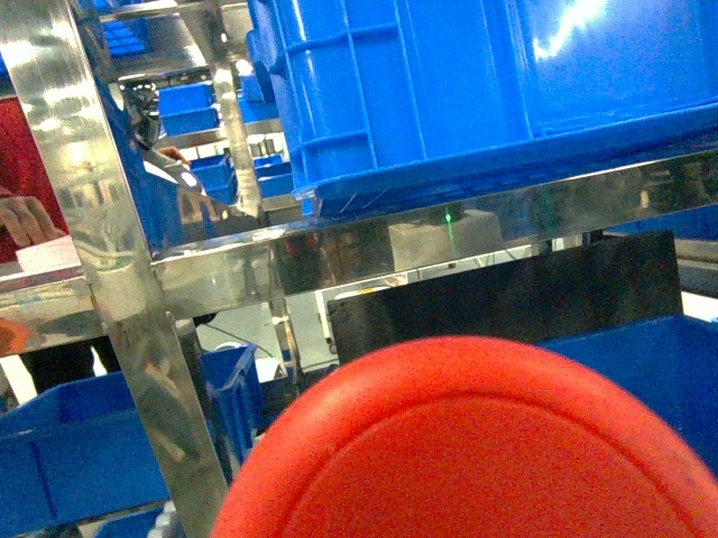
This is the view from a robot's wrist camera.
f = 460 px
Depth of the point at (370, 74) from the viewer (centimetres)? 27.5
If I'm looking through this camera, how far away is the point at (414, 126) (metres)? 0.280
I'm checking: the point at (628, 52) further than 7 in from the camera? Yes
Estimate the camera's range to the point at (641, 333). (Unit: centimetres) 61.5
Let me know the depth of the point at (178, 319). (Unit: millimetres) 259
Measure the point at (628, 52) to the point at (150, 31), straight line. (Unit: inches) 31.6
